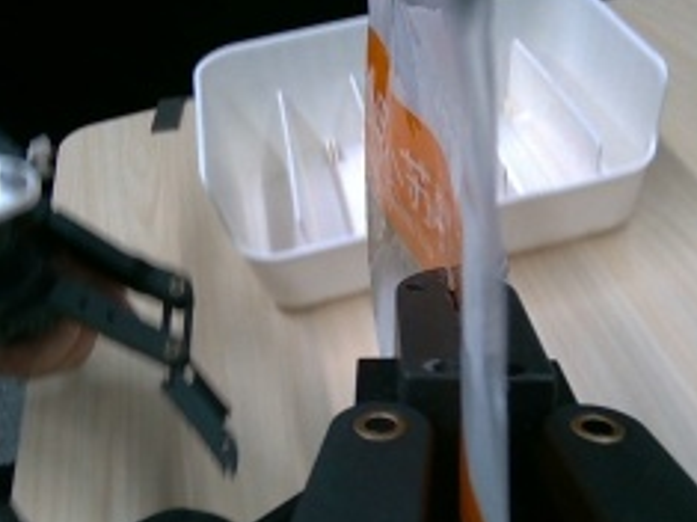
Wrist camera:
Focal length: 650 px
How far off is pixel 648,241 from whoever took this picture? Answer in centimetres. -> 35.3
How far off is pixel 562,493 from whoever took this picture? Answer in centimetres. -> 6.4
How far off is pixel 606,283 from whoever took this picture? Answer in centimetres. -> 33.8
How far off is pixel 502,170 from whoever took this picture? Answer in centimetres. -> 40.4
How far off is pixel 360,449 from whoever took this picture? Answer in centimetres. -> 6.7
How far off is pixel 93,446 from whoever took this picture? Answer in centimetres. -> 31.9
